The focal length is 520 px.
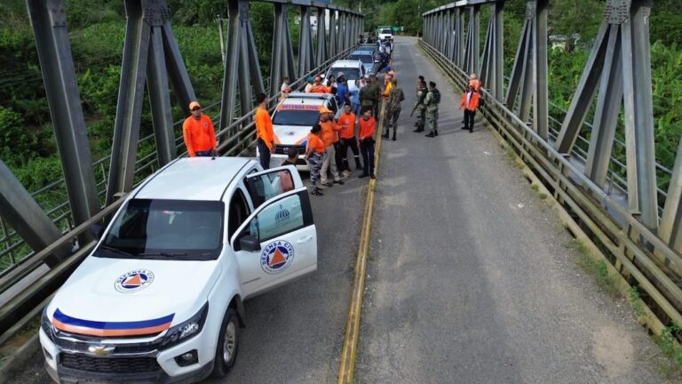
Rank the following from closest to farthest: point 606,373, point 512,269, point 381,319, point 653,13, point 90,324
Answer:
point 90,324 < point 606,373 < point 381,319 < point 512,269 < point 653,13

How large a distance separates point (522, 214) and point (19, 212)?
8.27 meters

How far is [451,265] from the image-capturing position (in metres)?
8.09

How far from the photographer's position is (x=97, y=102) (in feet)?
90.3

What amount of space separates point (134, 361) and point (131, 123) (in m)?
4.51

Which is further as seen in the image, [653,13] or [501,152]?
[653,13]

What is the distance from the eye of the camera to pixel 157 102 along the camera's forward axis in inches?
363

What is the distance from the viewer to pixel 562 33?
144 feet

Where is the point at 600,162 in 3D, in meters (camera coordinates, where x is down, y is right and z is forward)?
(-0.48, 4.17, 8.31)

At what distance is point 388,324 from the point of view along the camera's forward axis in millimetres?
6621

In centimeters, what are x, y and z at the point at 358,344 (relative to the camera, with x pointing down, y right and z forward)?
(182, 21, 621)

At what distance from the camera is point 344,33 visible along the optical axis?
45.0 m

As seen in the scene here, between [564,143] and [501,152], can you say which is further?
[501,152]

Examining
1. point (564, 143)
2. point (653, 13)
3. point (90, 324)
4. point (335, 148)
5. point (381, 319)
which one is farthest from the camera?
point (653, 13)

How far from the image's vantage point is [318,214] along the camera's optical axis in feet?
33.0

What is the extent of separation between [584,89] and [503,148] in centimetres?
551

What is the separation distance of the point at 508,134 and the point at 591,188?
6408mm

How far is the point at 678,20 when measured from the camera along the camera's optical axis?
132ft

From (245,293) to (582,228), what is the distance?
5959 mm

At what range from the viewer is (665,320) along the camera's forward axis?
6176 mm

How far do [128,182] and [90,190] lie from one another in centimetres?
102

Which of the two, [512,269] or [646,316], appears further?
[512,269]

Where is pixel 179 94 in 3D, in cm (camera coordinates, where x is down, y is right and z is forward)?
(-193, -320, 1030)
